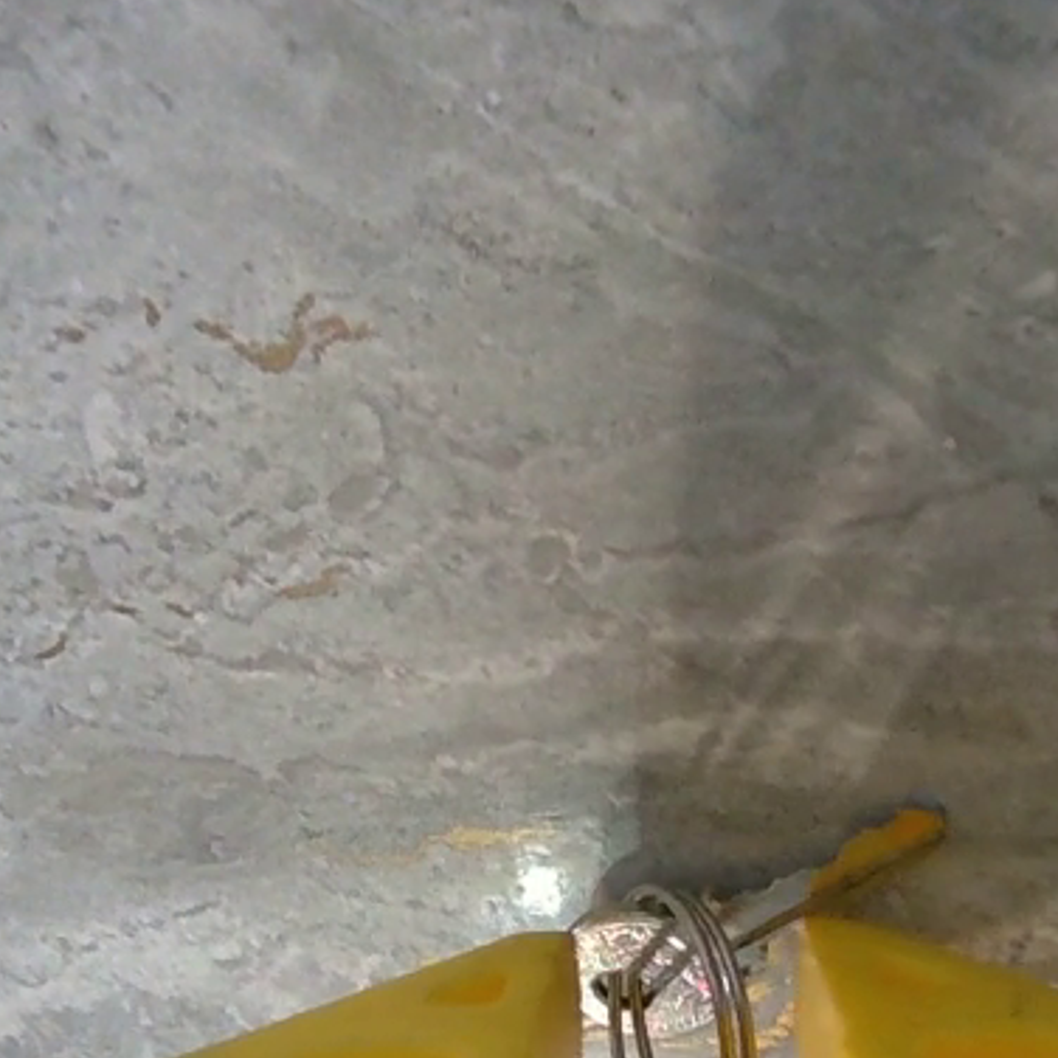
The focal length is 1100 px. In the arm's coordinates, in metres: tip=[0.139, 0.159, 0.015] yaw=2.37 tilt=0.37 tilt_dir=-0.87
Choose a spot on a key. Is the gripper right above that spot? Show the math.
Key: pixel (862, 856)
Going straight down, the gripper lands at: (695, 973)
Error right in the image ~ 0.013 m
Error up in the image ~ 0.014 m
Image right, in the arm's axes = (cos(yaw), sin(yaw)) = (cos(2.37), sin(2.37)) = (-0.717, 0.697)
Image up, in the arm's axes = (-sin(yaw), cos(yaw)) = (-0.697, -0.717)
Move = error right * image right + error up * image up = 0.013 * (-0.717, 0.697) + 0.014 * (-0.697, -0.717) = (-0.019, -0.001) m
Target = tip + move = (0.139, 0.159) + (-0.019, -0.001) = (0.120, 0.158) m
Length of the move = sqrt((-0.019)**2 + (-0.001)**2) = 0.019 m
Lined up (within 0.02 m)? 0.019 < 0.02, so yes
